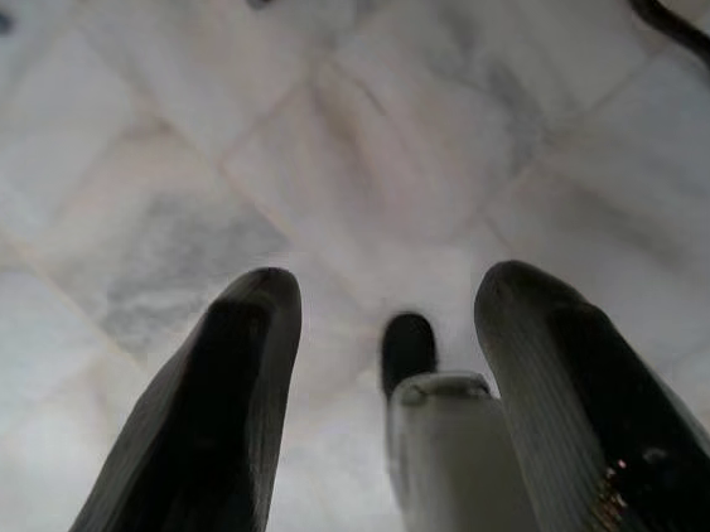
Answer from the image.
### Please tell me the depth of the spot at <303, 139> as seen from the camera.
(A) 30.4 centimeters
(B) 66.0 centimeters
B

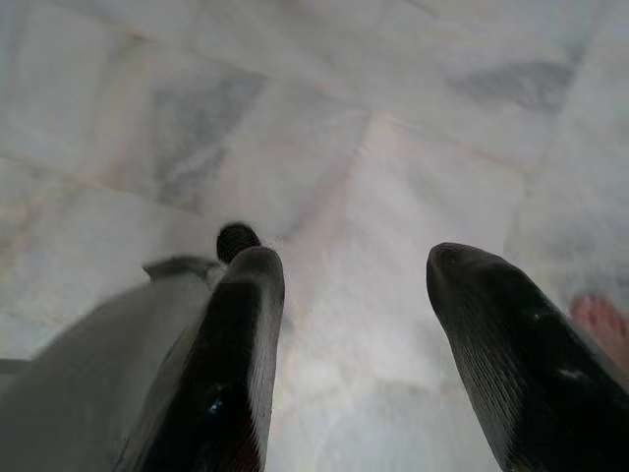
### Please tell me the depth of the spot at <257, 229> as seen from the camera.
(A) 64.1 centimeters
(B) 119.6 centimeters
A

